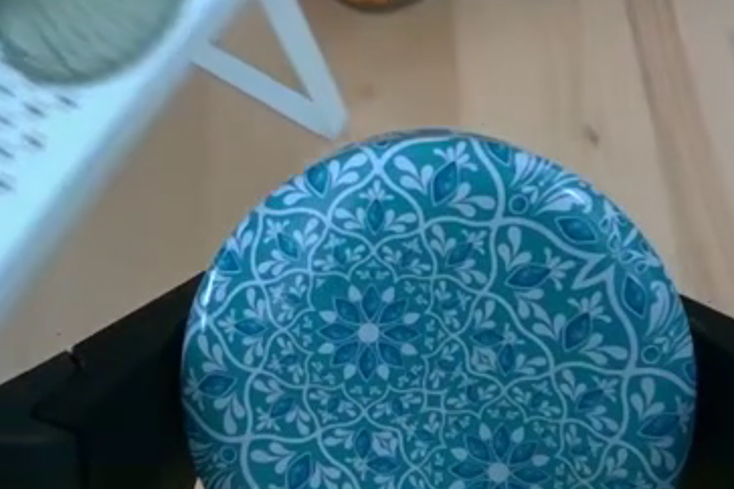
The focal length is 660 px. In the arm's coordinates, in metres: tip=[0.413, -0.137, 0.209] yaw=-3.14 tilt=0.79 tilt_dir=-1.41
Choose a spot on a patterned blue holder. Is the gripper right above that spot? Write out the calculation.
Patterned blue holder: at (437, 336)
Where the gripper would land: (418, 303)
Error right in the picture ≈ 0.004 m
Error up in the picture ≈ -0.012 m
Picture right, in the arm's axes = (cos(yaw), sin(yaw)) = (cos(-3.14), sin(-3.14)) = (-1.000, -0.002)
Picture up, in the arm's axes = (-sin(yaw), cos(yaw)) = (0.002, -1.000)
Move = error right × picture right + error up × picture up = 0.004 × (-1.000, -0.002) + (-0.012) × (0.002, -1.000) = (-0.004, 0.012) m
New position = tip + move = (0.413, -0.137) + (-0.004, 0.012) = (0.409, -0.125) m
Distance to move = √((-0.004)² + 0.012²) = 0.013 m
Lined up (within 0.02 m)? 0.013 < 0.02, so yes
